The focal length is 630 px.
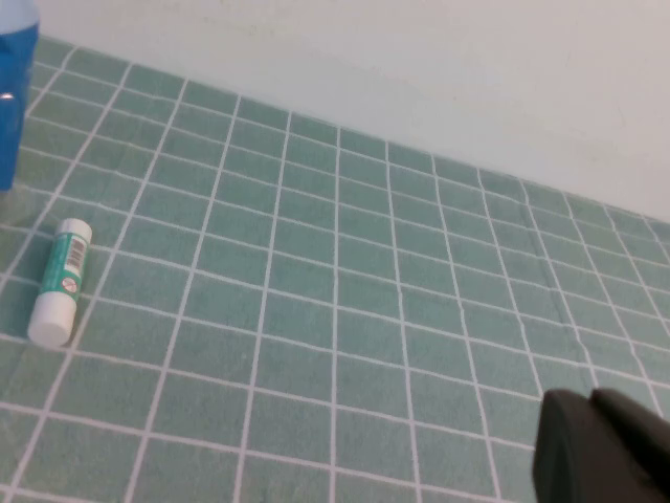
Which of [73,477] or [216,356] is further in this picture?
[216,356]

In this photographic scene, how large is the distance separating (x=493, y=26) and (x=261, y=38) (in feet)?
0.61

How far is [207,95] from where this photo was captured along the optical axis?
52.4 cm

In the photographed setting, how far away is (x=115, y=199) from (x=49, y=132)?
0.243ft

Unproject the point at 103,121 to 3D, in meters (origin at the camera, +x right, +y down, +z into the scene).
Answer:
(-0.159, -0.098, 0.451)

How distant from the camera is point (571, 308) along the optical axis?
48.6 centimetres

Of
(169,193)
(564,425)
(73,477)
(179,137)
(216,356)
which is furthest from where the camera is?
(179,137)

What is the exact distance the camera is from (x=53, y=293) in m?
0.31

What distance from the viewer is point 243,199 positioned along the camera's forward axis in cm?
44.3

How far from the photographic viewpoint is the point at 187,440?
300 mm

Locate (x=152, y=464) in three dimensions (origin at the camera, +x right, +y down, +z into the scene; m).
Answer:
(-0.078, 0.092, 0.286)

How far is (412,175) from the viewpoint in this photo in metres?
0.55

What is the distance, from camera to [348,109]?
55.7 centimetres

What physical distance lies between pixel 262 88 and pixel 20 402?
34.3 centimetres

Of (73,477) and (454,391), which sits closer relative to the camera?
(73,477)

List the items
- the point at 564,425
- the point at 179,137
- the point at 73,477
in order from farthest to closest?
the point at 179,137 → the point at 73,477 → the point at 564,425

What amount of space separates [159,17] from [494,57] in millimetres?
273

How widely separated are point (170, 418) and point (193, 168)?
0.20m

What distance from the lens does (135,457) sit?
11.23 inches

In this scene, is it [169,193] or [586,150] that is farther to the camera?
[586,150]

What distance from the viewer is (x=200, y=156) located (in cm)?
46.1

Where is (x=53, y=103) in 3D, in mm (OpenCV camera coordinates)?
(-192, -110, 448)
